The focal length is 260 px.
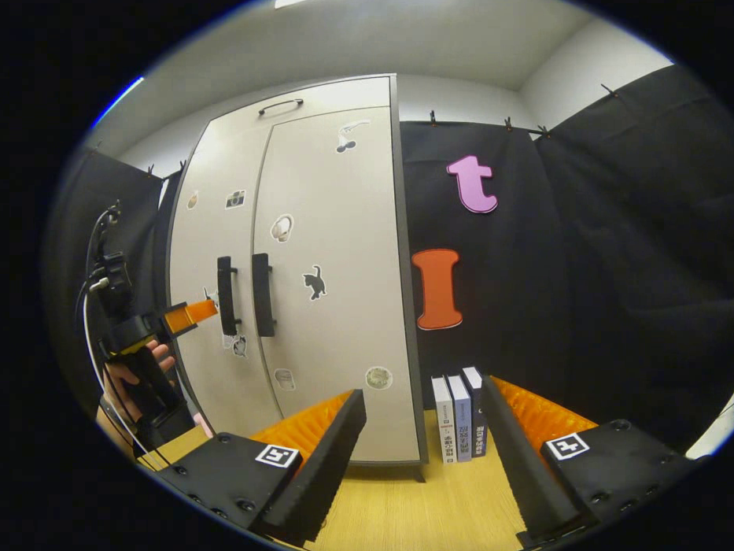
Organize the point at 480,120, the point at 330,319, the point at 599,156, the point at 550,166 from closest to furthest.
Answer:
1. the point at 330,319
2. the point at 599,156
3. the point at 550,166
4. the point at 480,120

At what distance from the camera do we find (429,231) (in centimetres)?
84.3

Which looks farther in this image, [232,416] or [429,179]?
[429,179]

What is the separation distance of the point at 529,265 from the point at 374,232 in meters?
0.721

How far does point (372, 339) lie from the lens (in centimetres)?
37.1

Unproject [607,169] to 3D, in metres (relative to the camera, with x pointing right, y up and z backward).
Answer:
(0.851, 0.466, -0.515)

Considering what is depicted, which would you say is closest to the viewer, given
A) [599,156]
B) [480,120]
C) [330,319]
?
[330,319]

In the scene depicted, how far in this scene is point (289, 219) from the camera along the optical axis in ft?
1.315

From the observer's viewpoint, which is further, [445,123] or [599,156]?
[445,123]

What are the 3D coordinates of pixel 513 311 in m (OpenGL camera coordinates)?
(0.530, -0.150, -0.794)

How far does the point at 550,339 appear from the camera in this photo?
76.2 cm

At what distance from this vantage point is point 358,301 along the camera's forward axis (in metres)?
0.377

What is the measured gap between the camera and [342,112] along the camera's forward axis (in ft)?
1.339

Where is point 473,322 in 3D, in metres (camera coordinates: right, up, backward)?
(0.370, -0.189, -0.811)

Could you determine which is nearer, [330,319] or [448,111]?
[330,319]

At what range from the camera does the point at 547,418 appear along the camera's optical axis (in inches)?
2.87

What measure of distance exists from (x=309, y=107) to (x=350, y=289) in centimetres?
45.3

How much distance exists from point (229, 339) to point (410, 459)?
1.396ft

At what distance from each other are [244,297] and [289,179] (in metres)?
0.246

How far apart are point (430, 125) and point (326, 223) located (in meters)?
0.910

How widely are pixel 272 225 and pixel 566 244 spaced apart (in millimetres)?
1018

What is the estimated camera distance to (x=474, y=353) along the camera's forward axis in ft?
2.644

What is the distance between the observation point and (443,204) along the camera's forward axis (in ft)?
2.778
